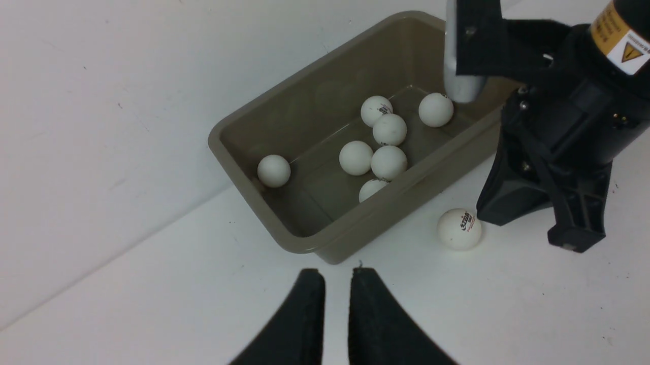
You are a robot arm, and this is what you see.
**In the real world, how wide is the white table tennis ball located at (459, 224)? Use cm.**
3.9 centimeters.

